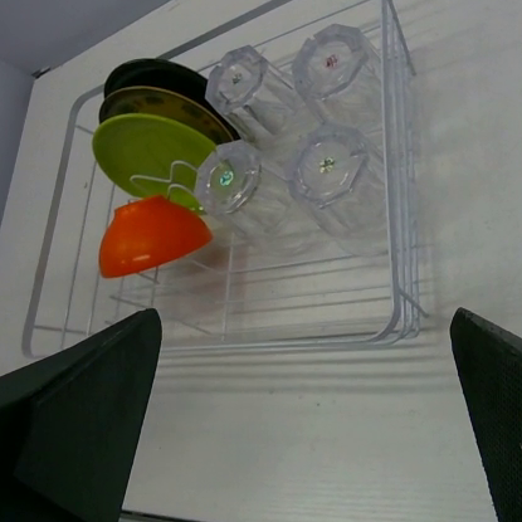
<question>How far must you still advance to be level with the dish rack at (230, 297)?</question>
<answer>Looks like 8.1 inches.</answer>
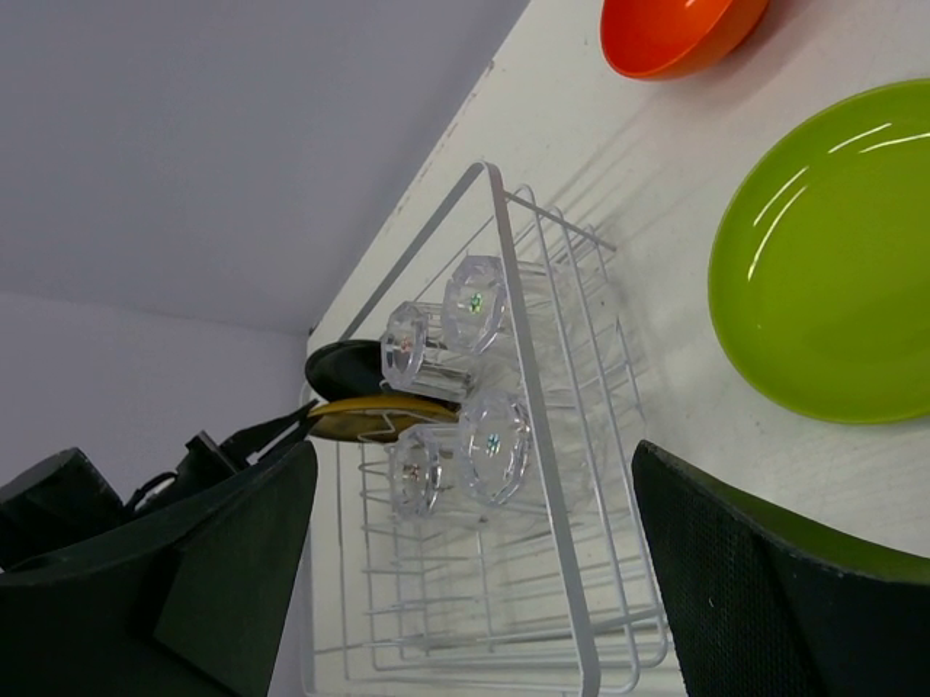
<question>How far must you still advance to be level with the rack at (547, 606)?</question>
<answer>Looks like 1.8 inches.</answer>
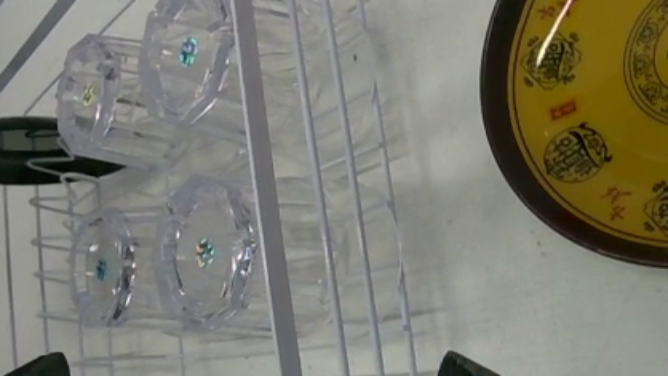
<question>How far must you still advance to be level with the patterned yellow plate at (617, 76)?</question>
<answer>Looks like 4.7 inches.</answer>
